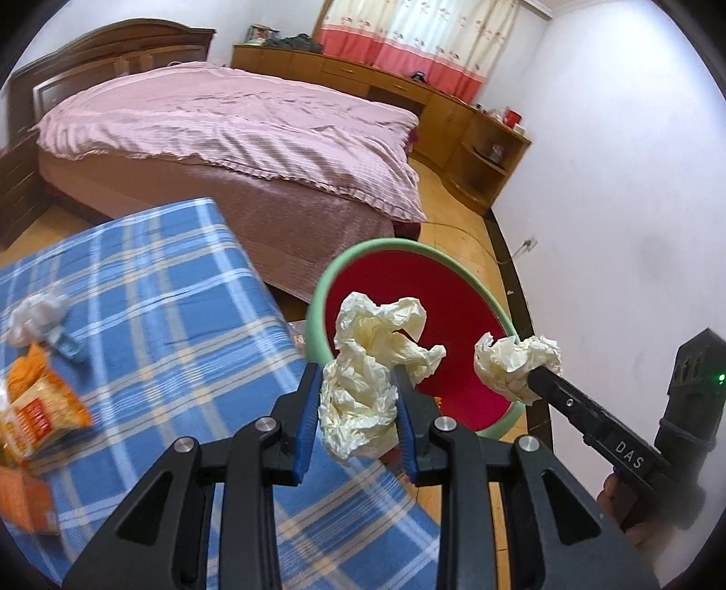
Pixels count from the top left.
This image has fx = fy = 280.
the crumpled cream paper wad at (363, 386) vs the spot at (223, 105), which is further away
That's the spot at (223, 105).
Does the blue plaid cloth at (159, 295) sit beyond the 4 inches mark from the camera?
Yes
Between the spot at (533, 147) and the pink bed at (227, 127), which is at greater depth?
The spot at (533, 147) lies farther out.
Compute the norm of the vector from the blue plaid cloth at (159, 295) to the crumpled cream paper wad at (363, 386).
Close to 8.7 inches.
